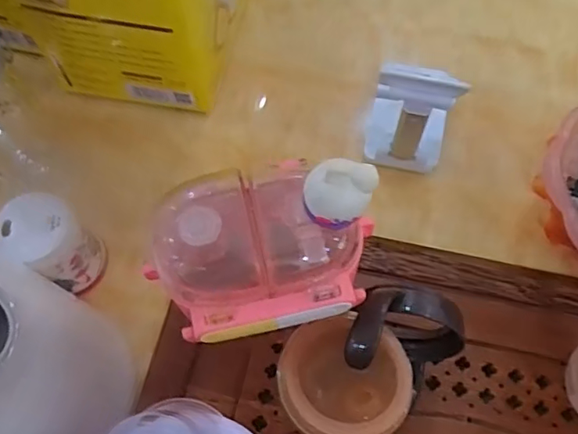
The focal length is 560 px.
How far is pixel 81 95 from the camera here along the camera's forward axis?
51.0 centimetres

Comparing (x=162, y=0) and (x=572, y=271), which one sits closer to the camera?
(x=162, y=0)

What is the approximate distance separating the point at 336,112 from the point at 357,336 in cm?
26.3

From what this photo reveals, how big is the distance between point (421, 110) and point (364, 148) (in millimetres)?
85

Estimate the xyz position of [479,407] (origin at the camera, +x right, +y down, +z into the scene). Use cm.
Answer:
(14.0, 14.1, 41.3)

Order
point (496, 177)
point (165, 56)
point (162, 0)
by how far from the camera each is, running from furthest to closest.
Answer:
1. point (496, 177)
2. point (165, 56)
3. point (162, 0)

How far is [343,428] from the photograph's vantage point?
287 mm

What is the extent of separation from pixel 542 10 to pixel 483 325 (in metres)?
0.341

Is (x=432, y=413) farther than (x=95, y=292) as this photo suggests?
No

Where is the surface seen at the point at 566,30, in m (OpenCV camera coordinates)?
(0.281, -0.188, 0.567)

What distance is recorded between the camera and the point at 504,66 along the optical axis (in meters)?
0.551

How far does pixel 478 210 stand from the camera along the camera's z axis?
487 millimetres

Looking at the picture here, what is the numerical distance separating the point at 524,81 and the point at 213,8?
0.304 meters

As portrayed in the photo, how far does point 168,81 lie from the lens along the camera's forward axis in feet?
1.583

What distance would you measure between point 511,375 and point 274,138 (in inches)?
11.03

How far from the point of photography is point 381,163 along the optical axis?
0.493 metres

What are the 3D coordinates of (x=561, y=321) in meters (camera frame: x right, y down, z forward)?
(0.221, 0.085, 0.455)

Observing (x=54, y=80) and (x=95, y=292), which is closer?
(x=95, y=292)

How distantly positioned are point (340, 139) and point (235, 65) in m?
0.128

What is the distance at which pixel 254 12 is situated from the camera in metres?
0.573

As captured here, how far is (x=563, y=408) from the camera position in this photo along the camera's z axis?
1.355 feet

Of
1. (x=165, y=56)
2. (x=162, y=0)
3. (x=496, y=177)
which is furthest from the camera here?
(x=496, y=177)

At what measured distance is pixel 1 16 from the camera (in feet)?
1.720
